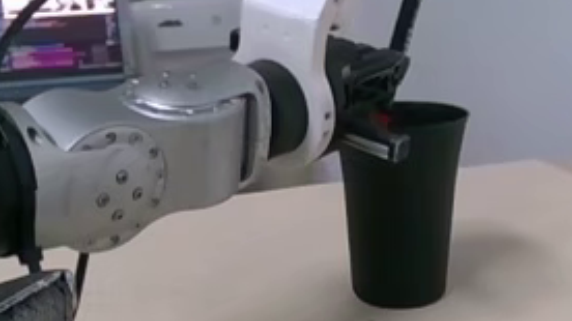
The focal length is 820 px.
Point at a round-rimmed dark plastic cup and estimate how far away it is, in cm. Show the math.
Pixel: (401, 203)
Edge pixels: (347, 197), (452, 210)
Apparent size = sqrt((452 - 347)^2 + (210 - 197)^2) = 106 px
Physical size: about 6.2 cm
Depth = focal length * physical size / apparent size = 820 * 6.2 / 106 = 48.0 cm
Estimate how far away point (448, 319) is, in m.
0.473
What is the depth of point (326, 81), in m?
0.393
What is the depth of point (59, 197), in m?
0.304
